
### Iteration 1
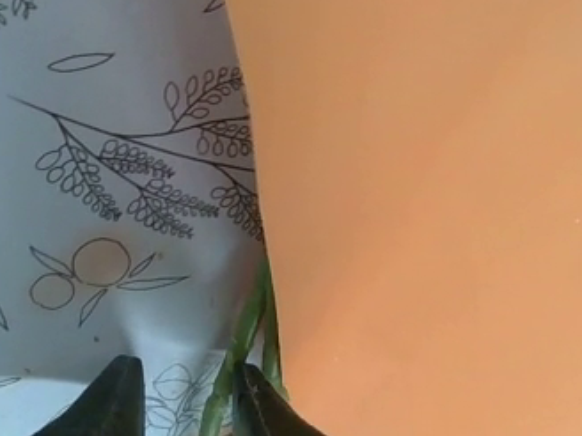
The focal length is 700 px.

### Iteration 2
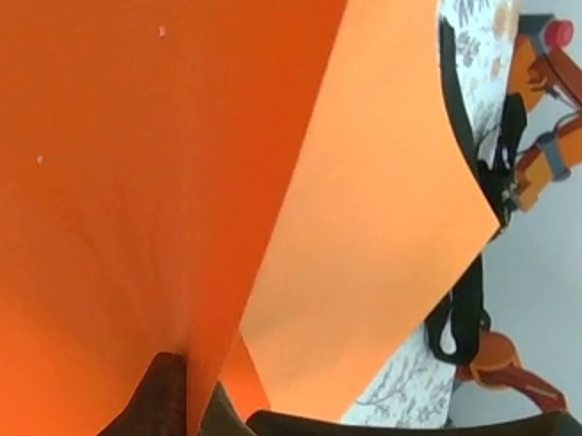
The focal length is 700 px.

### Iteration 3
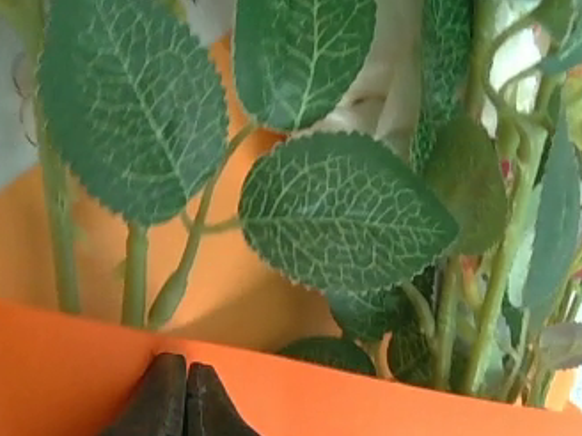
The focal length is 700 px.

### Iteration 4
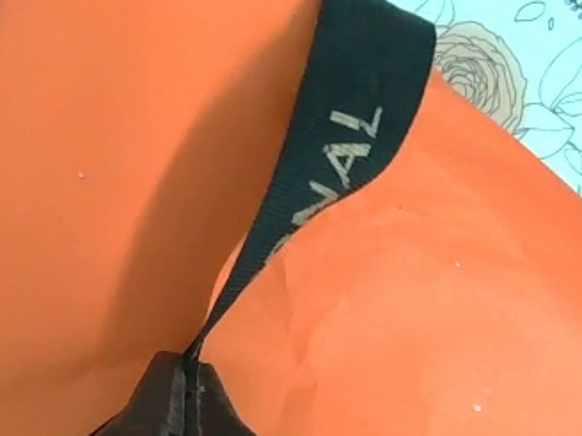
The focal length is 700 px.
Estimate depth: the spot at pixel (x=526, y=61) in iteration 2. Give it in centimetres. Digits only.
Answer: 71.6
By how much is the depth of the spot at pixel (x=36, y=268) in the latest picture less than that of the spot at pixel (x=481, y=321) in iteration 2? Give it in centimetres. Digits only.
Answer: 48.8
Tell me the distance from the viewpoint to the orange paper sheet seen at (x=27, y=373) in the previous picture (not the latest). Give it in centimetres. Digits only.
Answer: 10.8
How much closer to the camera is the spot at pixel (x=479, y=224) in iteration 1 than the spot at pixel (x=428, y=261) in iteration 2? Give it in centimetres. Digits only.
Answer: 35.1
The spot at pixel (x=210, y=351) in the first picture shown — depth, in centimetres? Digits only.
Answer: 15.4
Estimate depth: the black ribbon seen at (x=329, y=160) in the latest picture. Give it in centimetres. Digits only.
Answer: 13.9
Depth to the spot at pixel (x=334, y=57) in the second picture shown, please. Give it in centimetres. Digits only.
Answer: 39.7
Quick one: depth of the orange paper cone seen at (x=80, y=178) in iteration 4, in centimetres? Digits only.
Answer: 14.3
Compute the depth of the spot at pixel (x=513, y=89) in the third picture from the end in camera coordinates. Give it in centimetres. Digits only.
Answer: 72.2
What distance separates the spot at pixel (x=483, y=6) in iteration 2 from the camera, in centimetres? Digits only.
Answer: 57.3
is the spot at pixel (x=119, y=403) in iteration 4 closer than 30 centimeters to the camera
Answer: yep
